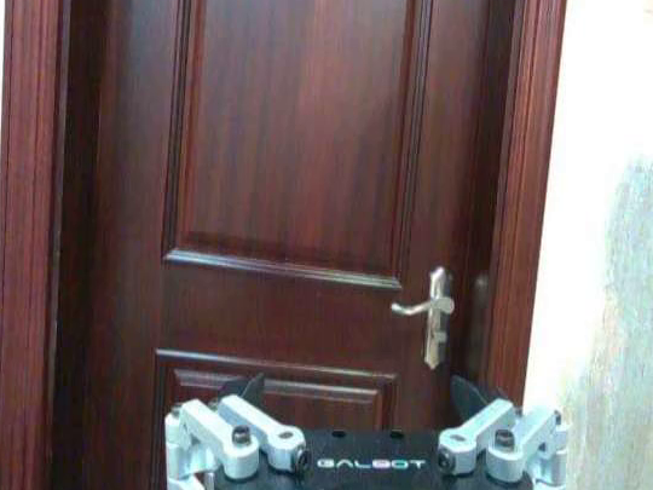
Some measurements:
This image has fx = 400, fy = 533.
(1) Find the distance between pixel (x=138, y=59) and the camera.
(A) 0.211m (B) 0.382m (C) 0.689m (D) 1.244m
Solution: (C) 0.689m
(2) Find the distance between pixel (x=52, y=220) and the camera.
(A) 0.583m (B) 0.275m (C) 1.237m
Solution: (A) 0.583m
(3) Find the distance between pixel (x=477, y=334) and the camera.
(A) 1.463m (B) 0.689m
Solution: (B) 0.689m
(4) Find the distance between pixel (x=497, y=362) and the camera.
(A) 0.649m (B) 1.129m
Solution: (A) 0.649m
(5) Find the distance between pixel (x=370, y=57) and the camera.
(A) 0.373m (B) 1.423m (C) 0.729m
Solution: (C) 0.729m
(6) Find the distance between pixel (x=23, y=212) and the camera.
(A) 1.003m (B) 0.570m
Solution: (B) 0.570m
